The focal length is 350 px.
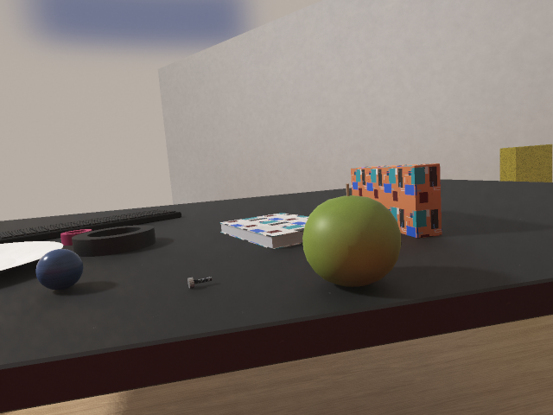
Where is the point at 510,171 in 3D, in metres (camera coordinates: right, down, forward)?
(1.403, -0.215, 2.125)

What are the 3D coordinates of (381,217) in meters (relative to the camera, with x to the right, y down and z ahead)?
(0.079, 0.007, 0.267)

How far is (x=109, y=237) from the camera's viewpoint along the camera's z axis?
0.496 m

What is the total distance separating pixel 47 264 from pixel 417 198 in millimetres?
408

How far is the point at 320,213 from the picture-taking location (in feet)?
0.917

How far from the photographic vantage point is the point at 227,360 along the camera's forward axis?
0.761 ft

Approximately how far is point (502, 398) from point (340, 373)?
57.5 cm

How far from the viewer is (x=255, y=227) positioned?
0.519m

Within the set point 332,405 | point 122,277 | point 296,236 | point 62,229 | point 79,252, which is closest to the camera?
point 122,277

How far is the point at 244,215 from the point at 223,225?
20.8 cm

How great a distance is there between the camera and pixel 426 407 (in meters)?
1.226

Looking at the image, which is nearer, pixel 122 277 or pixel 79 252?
pixel 122 277

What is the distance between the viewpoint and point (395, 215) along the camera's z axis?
0.488m

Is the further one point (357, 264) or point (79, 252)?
point (79, 252)

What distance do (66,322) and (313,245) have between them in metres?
0.194

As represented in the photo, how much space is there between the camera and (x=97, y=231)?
567 mm

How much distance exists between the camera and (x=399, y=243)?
27.6cm
